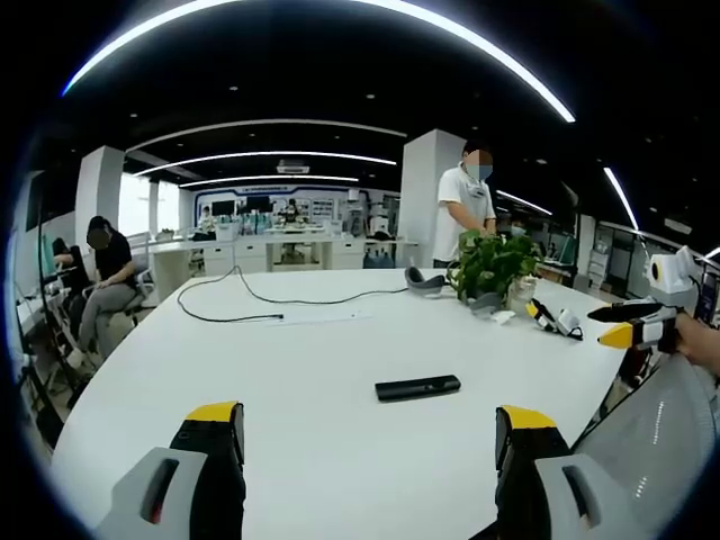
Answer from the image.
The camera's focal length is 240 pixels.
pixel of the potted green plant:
[491, 268]
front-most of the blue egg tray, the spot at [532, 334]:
No blue egg tray in view.
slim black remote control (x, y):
[417, 388]
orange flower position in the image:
No orange flower visible.
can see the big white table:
Yes.
